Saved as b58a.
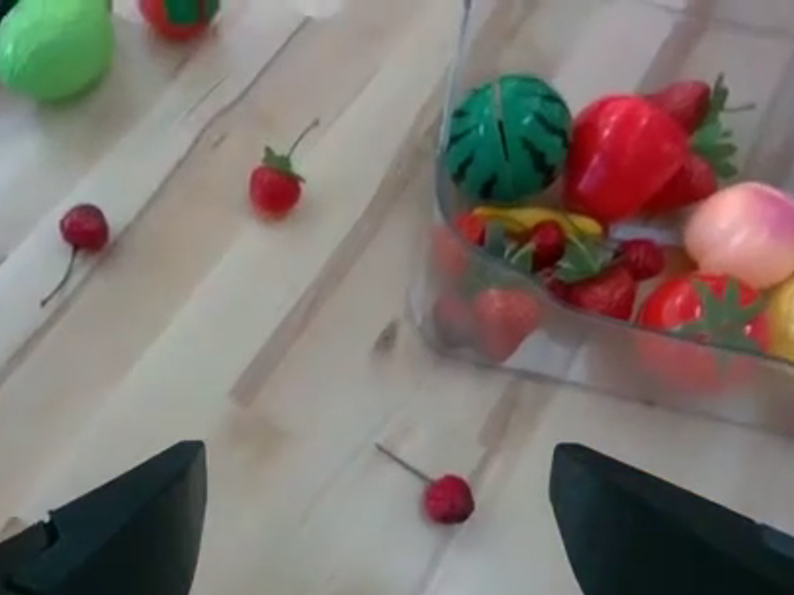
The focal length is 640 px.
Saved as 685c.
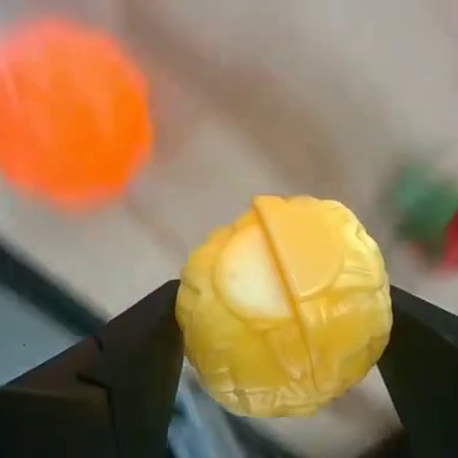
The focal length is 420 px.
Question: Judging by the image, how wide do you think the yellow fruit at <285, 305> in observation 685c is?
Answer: Approx. 46mm

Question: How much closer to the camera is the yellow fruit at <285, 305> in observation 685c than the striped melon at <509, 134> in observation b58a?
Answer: 212mm

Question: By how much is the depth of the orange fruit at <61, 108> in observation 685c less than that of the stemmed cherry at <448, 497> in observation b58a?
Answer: 156mm

